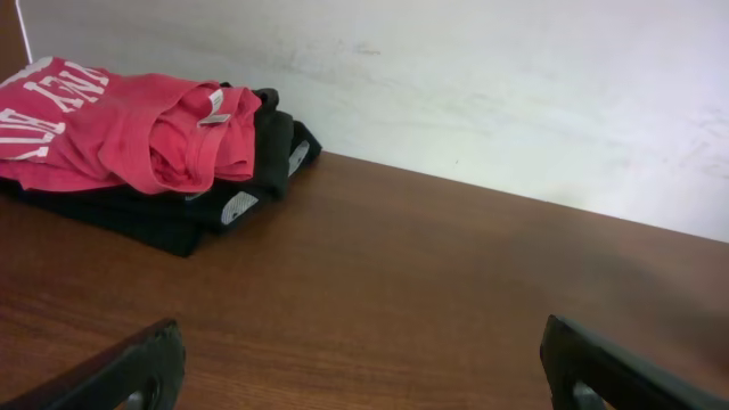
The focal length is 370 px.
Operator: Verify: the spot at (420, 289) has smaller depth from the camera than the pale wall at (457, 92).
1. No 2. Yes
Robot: 2
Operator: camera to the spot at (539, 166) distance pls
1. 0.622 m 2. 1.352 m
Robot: 1
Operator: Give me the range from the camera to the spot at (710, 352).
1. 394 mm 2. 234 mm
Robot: 1
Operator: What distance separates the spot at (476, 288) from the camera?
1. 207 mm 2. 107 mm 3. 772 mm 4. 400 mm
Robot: 4
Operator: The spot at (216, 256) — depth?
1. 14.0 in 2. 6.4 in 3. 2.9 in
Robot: 1
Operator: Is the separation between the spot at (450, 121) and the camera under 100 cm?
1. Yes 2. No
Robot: 1
